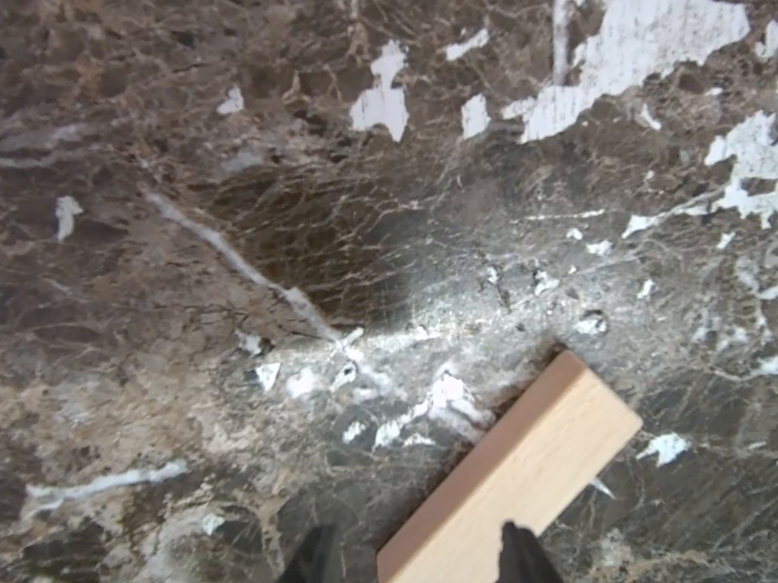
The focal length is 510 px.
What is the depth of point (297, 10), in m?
0.117
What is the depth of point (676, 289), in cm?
15.7
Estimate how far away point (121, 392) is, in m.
0.135
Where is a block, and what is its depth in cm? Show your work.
Location: (569, 423)
Edges: (463, 459), (541, 531)
Size in pixels = √((541 - 463)² + (531 - 459)²) = 106 px
Actual size ≈ 3.2 cm
Depth = focal length × actual size / size in pixels = 510 × 3.2 / 106 = 15.4 cm
